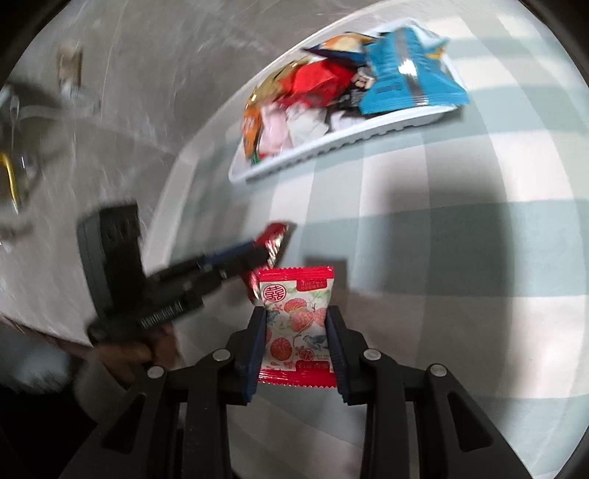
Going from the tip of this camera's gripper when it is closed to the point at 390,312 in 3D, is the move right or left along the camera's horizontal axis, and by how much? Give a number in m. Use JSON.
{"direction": "right", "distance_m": 0.057}

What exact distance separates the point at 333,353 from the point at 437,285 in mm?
69

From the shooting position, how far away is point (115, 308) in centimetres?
12.9

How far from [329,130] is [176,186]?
21.54 inches

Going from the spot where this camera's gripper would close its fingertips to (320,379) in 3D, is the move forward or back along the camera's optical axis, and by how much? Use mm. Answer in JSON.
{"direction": "back", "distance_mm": 22}

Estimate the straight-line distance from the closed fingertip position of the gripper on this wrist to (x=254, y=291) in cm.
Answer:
8.3

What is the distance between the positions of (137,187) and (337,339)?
65.3 centimetres

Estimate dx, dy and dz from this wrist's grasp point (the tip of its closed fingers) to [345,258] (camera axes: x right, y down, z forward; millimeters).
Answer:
(36, -33, 28)

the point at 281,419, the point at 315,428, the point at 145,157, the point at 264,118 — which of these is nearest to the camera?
the point at 315,428

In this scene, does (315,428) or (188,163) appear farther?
(188,163)

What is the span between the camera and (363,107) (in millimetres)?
134

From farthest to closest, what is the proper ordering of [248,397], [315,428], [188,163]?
[188,163] > [315,428] > [248,397]

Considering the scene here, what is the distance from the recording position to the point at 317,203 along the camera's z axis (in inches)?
7.55

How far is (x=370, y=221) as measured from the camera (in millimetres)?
149

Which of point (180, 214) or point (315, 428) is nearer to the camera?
point (315, 428)

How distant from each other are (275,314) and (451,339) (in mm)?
99

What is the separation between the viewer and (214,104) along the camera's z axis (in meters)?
0.374

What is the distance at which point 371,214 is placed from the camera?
0.150 meters

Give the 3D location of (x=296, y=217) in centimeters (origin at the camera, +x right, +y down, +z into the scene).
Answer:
(0.2, -3.2, 20.6)

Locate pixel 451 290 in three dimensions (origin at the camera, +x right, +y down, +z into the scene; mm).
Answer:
(86, 20, 99)

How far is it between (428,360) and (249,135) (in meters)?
0.295

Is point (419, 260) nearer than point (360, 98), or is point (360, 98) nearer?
point (419, 260)

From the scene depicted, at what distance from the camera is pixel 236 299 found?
9.43 inches

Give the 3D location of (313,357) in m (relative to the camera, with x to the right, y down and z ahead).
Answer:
(0.011, 0.056, 0.111)

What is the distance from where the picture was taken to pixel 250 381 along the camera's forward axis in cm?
7.1

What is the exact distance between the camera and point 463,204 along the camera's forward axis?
104mm

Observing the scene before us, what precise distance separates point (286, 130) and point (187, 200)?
15.39 inches
